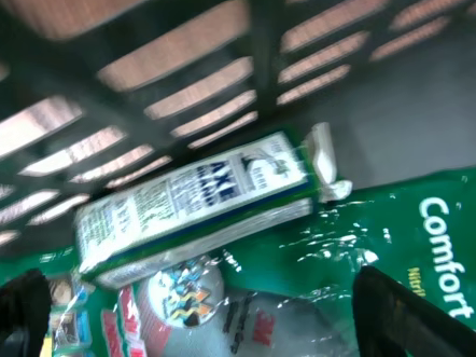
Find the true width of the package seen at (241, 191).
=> Around 1.3 in, I'd say.
